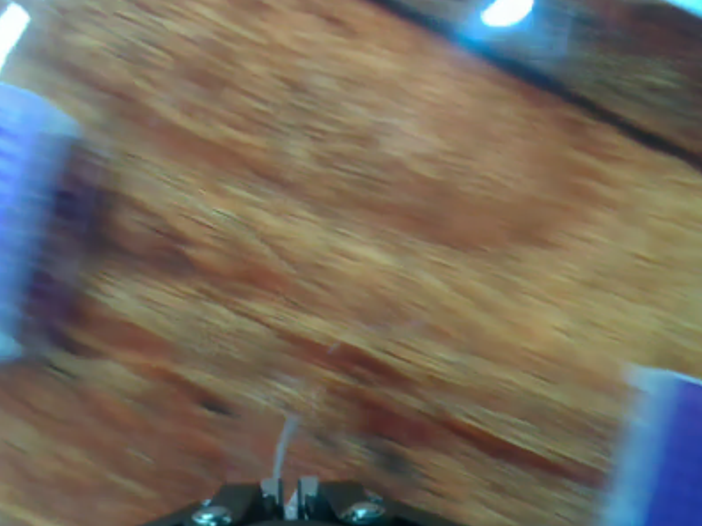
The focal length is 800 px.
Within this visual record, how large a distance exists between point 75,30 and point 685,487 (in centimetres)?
34.5

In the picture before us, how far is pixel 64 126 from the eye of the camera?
1.279 ft

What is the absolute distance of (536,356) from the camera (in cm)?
37.8

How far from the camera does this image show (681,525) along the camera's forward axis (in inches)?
12.94

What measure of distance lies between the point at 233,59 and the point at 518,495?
24.7cm

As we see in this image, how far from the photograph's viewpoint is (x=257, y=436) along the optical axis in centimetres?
38.1

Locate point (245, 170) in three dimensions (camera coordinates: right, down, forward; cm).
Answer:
(-5.1, -4.5, 38.6)

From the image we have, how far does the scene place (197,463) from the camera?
381 millimetres

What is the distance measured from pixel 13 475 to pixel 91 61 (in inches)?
8.17

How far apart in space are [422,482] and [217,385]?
108mm

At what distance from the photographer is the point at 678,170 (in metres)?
0.380

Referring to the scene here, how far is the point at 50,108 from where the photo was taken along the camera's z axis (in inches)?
14.64

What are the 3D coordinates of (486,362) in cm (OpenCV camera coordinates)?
(6.3, 4.7, 37.9)

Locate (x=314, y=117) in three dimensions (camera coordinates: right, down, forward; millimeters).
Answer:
(-18, -70, 387)

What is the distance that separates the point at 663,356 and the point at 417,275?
0.385ft

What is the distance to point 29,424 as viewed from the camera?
384mm

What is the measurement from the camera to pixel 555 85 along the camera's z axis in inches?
15.11

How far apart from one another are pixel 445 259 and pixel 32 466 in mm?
224
